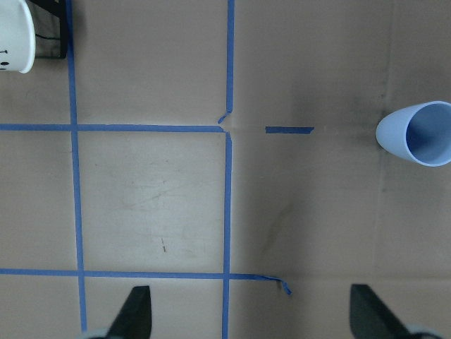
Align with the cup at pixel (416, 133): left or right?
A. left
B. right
B
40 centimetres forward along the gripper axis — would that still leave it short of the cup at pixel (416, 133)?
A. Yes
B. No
B
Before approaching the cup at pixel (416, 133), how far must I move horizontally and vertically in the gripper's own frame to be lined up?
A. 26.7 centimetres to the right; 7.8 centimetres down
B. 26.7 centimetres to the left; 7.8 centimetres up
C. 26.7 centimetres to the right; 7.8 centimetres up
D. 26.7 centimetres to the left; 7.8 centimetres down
C
